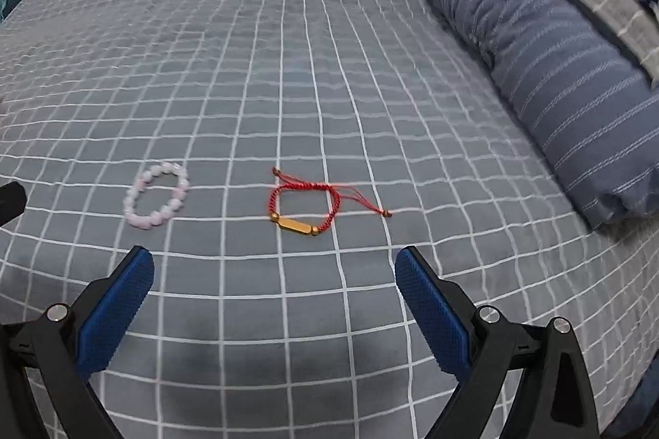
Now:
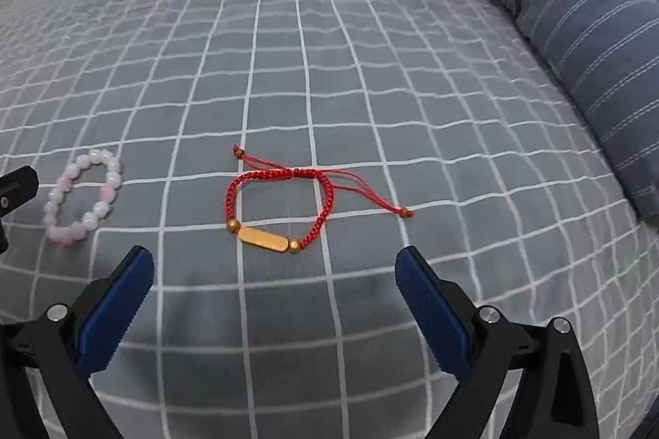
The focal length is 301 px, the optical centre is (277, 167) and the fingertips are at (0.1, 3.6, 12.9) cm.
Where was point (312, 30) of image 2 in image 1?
[323, 85]
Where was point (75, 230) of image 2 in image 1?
[154, 218]
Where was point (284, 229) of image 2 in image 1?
[308, 221]
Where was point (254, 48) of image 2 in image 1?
[281, 98]
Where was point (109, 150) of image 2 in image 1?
[178, 164]
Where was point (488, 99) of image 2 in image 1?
[455, 140]
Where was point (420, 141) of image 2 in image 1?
[399, 170]
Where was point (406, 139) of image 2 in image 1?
[389, 168]
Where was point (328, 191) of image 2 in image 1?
[336, 198]
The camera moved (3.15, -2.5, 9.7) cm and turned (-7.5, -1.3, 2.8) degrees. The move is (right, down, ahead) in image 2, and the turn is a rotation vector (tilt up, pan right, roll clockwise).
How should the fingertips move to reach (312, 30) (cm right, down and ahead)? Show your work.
In image 1: (323, 85)
Lens distortion: small
Without the rotation = (323, 85) rotated by (7.5, 1.3, -2.8) degrees = (327, 38)
Disparity in x = 327 - 312 = 15 px
Pixels from centre = 327 - 277 = 50 px
Depth = (focal length × move right - pixels from centre × move ahead) / disparity = (301 × 3.15 - 50 × 9.7) / 15 = (948.15 - 485) / 15 = 463.15 / 15 = 30.9 cm
Right of the camera ≈ 3.8 cm
Down from the camera ≈ -15.2 cm
From the fingertips = (right, down, depth) - fingertips = (3.8, -15.2, 30.9) - (0.1, 3.6, 12.9) = (3.7, -18.8, 18.0) cm
Is that point where the fingertips would close? no
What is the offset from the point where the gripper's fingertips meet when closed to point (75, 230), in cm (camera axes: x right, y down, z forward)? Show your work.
In image 1: (154, 218)
Lens distortion: too large to triangulate
Estimated depth ≈ 16.8 cm
Right of the camera ≈ -13.8 cm
Down from the camera ≈ 4.3 cm
From the fingertips = (right, down, depth) - fingertips = (-13.8, 4.3, 16.8) - (0.1, 3.6, 12.9) = (-13.9, 0.7, 3.9) cm
Is that point where the fingertips would close? no
